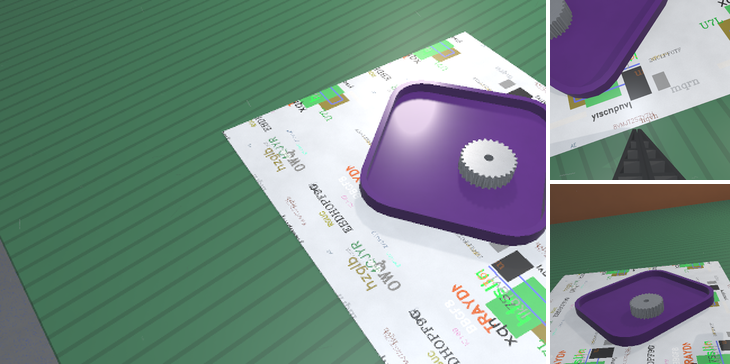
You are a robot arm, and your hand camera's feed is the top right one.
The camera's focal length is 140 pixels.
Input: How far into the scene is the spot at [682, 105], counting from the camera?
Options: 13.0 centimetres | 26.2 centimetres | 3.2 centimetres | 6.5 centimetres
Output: 13.0 centimetres
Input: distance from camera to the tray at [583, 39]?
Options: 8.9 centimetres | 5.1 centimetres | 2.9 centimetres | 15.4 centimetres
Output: 15.4 centimetres
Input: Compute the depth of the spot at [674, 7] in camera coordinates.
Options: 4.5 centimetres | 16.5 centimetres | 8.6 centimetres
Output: 16.5 centimetres
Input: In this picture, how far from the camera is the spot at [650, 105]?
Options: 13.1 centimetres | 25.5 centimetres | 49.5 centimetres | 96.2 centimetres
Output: 13.1 centimetres
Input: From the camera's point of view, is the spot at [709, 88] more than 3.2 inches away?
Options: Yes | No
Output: Yes
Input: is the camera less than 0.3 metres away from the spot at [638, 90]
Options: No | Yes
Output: Yes
